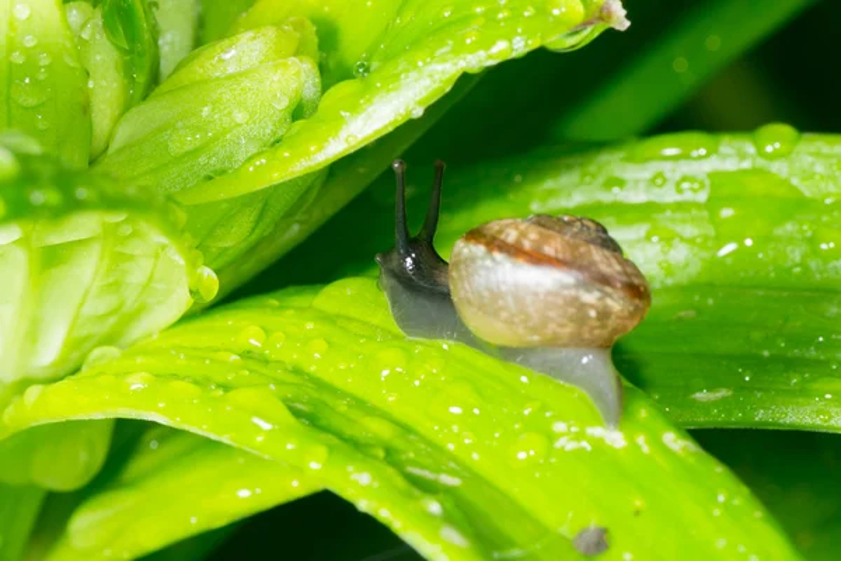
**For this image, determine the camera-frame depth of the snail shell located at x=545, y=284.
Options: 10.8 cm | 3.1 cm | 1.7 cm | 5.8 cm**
10.8 cm

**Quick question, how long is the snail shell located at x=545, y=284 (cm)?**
1.5 cm.

